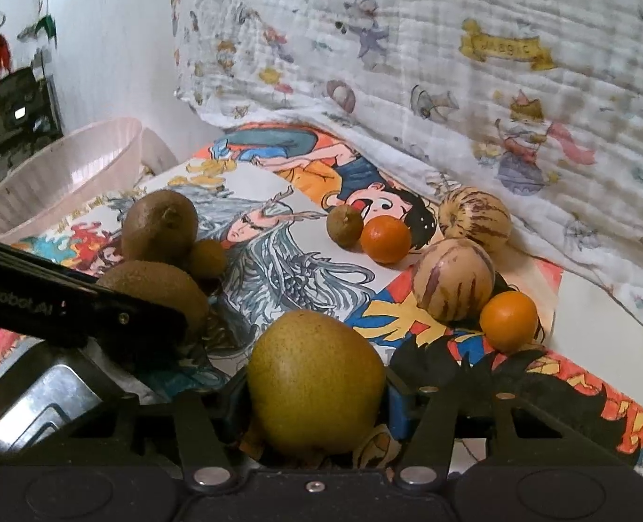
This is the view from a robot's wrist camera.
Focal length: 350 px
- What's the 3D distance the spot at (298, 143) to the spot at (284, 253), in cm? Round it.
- About 16 centimeters
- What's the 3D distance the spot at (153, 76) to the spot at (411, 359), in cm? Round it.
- About 81 centimeters
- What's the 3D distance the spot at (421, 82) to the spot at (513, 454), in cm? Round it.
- About 28 centimeters
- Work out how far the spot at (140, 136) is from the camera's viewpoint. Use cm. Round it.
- About 72 centimeters
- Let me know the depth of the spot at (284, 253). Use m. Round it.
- About 0.24 meters
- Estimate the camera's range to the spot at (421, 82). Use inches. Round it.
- About 10 inches
